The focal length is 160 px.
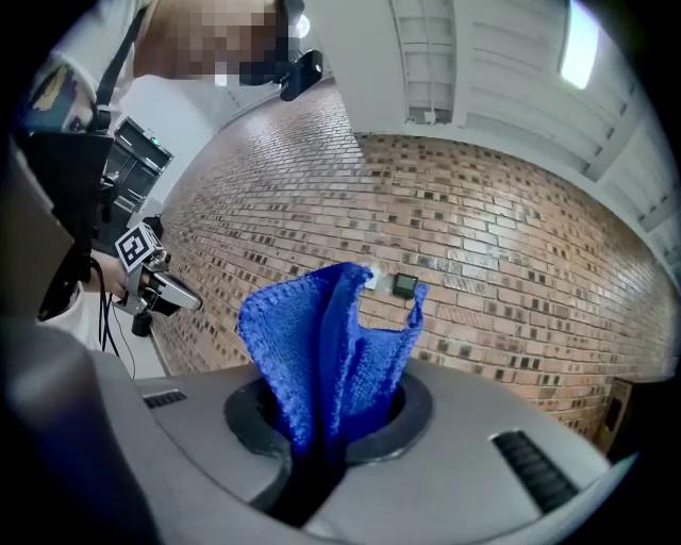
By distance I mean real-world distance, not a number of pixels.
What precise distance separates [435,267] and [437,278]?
0.153 ft

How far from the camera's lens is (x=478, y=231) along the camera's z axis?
605 mm

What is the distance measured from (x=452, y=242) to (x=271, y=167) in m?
1.476

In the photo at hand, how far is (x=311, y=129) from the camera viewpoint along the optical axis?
1.304 m

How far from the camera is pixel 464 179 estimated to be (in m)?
0.699

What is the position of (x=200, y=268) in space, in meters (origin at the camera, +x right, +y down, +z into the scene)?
(-1.149, 0.005, 1.081)

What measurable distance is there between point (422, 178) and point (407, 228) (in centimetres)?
35.3

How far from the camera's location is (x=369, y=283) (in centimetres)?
67.5

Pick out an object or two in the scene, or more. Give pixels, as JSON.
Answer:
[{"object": "bunched blue cloth", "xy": [318, 342]}]

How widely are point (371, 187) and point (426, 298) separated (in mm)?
644

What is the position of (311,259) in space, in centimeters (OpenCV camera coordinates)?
(-14.5, -4.6, 79.7)

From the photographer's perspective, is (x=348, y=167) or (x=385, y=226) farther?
(x=348, y=167)

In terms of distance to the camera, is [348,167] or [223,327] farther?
[348,167]

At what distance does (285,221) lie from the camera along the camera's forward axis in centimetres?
93.6

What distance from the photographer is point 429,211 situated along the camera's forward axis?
2.307 feet

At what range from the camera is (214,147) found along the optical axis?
240.7 cm

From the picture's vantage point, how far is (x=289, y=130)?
144.9cm

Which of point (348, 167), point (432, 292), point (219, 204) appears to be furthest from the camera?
point (219, 204)
